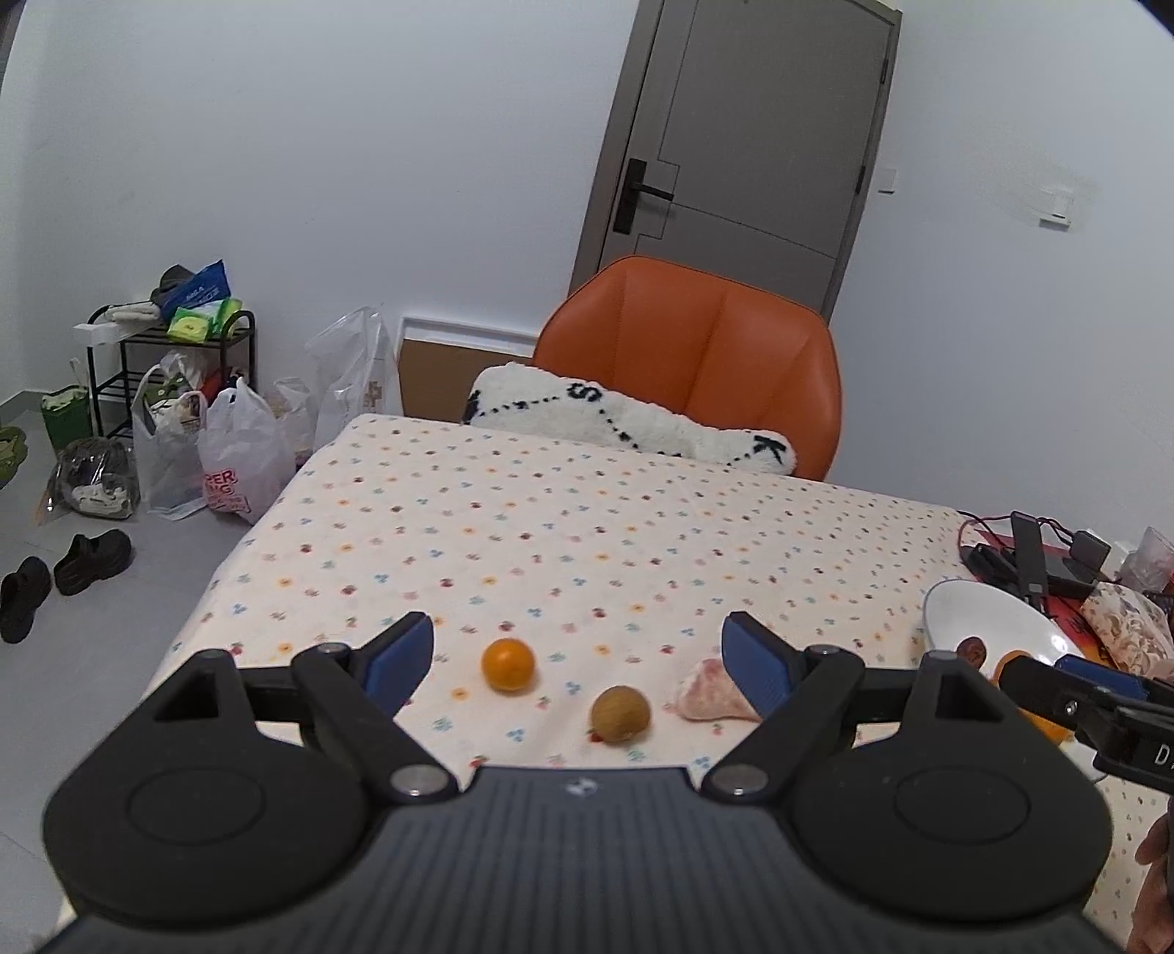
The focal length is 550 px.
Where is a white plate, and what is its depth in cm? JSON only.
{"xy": [960, 607], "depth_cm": 34.7}
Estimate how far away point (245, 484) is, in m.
1.259
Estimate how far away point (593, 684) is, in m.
0.264
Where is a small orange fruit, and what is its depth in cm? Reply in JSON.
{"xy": [507, 660], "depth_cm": 24.2}
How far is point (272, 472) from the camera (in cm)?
130.4
